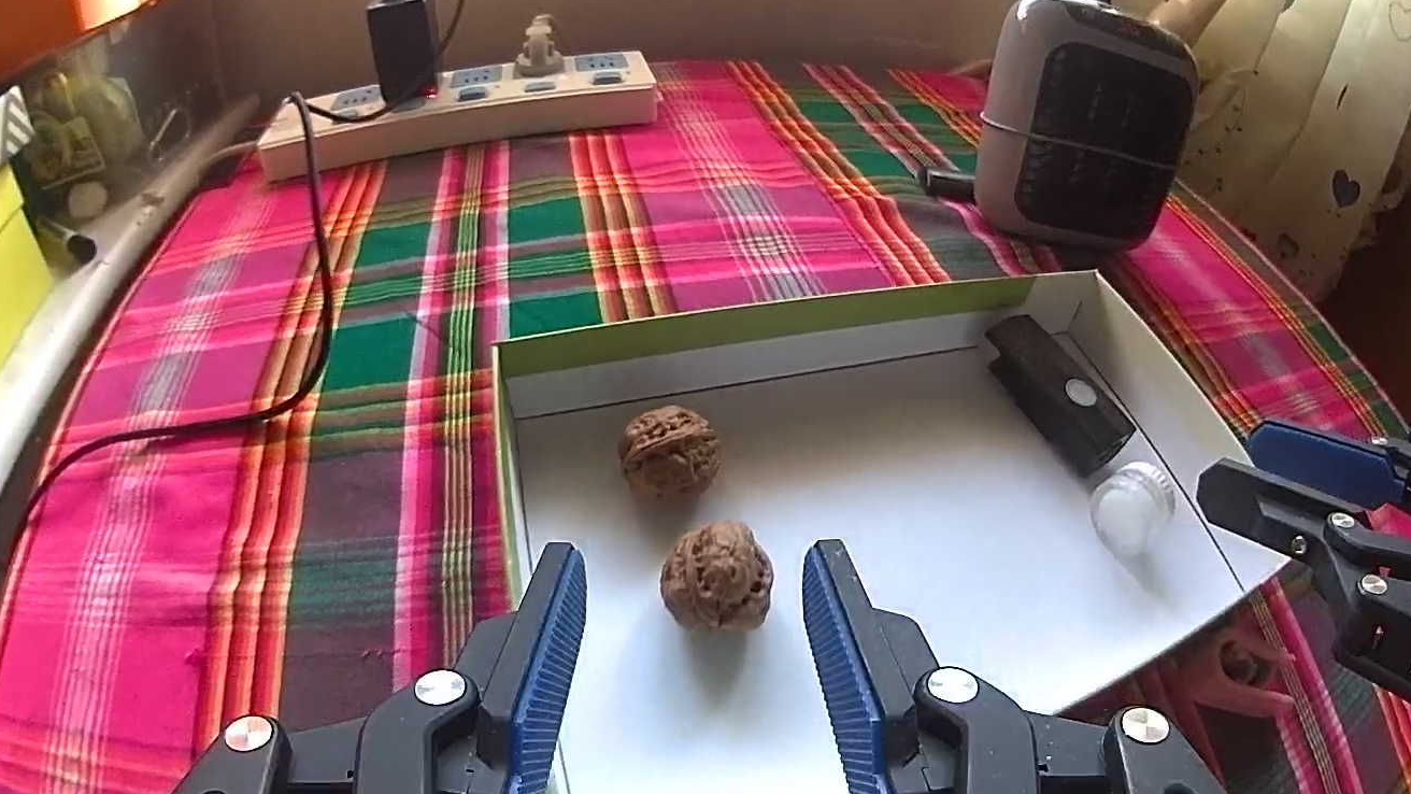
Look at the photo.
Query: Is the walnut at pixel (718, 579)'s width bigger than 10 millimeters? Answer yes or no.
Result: yes
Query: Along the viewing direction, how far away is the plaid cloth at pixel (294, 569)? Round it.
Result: 17 centimeters
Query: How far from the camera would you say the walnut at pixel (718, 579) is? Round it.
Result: 15 centimeters
